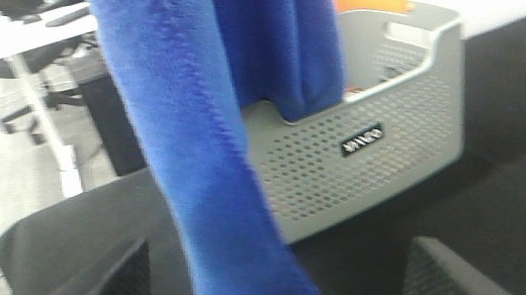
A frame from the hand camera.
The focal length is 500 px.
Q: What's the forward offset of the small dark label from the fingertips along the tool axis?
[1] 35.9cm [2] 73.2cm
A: 1
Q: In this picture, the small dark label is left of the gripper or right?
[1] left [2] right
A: 2
